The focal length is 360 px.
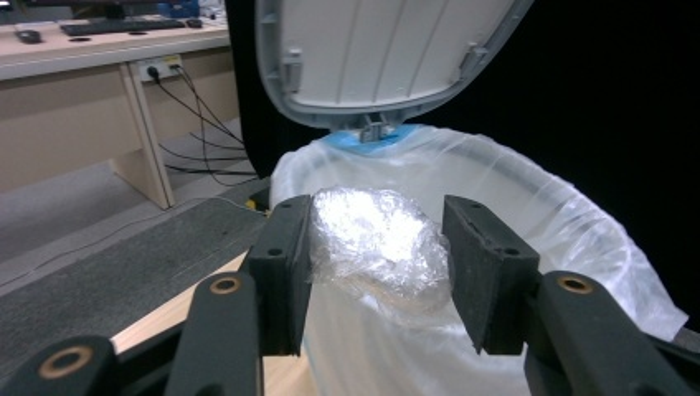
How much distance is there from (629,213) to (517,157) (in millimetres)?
387

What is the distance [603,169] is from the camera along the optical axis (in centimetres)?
53.3

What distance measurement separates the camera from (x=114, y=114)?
4.291 feet

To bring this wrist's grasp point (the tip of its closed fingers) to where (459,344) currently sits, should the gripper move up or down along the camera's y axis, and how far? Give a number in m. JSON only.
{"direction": "down", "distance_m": 0.051}

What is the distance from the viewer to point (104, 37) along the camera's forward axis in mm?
1285

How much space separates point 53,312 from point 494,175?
1.41 meters

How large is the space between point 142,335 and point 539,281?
0.45 m

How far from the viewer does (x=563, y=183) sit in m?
0.25

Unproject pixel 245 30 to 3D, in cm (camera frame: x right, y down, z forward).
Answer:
(-33.1, -52.9, 112.4)

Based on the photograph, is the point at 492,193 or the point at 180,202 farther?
the point at 180,202

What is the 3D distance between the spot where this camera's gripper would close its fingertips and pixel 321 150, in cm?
18.0

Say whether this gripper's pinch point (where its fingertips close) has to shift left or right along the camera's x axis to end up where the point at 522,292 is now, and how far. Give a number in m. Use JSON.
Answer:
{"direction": "right", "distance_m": 0.027}

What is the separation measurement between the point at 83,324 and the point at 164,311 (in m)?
0.94

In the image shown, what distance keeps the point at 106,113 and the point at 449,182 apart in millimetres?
1400

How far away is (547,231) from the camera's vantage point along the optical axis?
25.2 centimetres

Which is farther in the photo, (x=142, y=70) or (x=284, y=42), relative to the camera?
(x=142, y=70)

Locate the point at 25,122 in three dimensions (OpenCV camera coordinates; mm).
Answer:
(-1036, -241, 1135)

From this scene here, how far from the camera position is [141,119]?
1366 mm

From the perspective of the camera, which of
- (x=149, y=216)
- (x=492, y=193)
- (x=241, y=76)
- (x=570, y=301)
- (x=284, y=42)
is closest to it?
(x=570, y=301)

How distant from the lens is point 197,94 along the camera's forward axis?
1.48m

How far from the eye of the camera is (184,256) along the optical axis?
1365 mm

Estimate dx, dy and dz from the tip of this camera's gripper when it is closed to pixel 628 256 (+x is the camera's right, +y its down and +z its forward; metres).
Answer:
(0.142, 0.024, 0.080)

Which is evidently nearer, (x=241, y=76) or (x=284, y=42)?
(x=284, y=42)

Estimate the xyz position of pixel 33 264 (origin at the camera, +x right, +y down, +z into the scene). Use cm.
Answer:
(-115.0, 24.2, 129.2)

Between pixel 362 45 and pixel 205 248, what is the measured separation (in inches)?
52.38

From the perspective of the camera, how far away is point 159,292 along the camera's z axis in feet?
4.00

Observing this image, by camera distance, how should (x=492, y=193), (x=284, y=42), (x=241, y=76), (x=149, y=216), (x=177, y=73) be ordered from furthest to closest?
(x=149, y=216), (x=177, y=73), (x=241, y=76), (x=492, y=193), (x=284, y=42)
